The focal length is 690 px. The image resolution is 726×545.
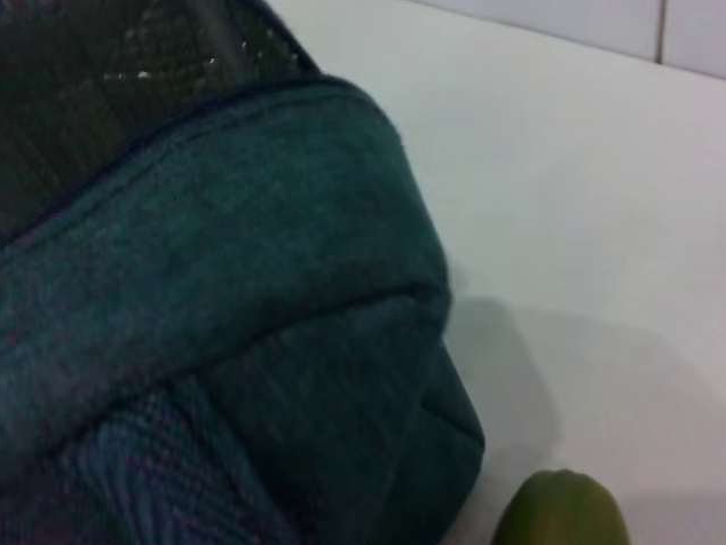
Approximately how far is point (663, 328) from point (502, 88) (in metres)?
0.174

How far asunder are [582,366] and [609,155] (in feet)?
0.399

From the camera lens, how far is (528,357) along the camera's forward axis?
268 millimetres

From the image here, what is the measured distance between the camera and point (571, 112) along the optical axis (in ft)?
1.175

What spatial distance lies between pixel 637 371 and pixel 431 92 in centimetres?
20.7

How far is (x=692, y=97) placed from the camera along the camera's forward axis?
34.7 cm

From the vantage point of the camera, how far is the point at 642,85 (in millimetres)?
361

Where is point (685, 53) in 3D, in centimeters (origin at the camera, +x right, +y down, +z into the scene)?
(16.3, -11.1, 35.2)

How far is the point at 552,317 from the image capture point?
27.8cm

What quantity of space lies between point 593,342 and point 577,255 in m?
0.045

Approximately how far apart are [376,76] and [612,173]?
0.526 feet

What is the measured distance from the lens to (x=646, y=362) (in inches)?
10.08

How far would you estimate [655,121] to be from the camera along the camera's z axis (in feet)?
1.118

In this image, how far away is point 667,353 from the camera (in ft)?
0.842

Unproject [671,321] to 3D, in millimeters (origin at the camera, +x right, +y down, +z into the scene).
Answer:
(118, 19, 266)

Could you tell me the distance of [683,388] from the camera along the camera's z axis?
0.801 feet

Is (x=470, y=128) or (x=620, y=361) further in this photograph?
(x=470, y=128)

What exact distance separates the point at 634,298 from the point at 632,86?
141 mm

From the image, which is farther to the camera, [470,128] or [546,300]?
[470,128]

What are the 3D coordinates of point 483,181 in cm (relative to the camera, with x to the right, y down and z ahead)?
(5.9, -4.4, 33.8)

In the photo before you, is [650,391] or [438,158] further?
[438,158]
